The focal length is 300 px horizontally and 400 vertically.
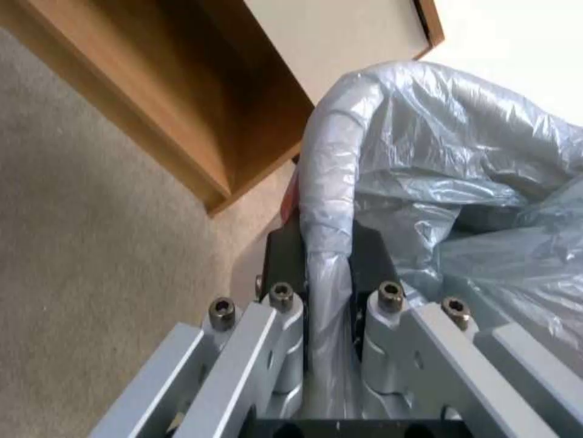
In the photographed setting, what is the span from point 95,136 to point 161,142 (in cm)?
9.2

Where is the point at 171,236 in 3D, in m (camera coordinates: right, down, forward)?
(-0.200, 0.021, 0.496)

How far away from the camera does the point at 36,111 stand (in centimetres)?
38.3

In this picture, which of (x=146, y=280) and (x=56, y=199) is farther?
(x=146, y=280)

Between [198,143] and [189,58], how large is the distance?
0.14 meters

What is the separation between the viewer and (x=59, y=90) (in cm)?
41.3

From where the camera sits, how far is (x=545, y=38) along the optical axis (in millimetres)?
677

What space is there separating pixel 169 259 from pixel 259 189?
12.03 inches

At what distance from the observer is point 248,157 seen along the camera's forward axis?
0.56 m

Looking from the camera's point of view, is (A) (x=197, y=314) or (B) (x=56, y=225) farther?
(A) (x=197, y=314)

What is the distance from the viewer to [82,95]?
43.5cm

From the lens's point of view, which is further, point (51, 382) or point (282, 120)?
point (282, 120)

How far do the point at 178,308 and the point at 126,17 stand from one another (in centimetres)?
35.0

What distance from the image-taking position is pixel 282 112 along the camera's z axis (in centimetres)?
53.6

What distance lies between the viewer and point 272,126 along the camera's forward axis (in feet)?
1.77

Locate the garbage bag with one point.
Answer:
[449, 157]

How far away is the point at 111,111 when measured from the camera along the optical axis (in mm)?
450

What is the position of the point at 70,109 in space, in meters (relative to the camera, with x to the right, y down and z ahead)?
(-0.313, -0.117, 0.418)
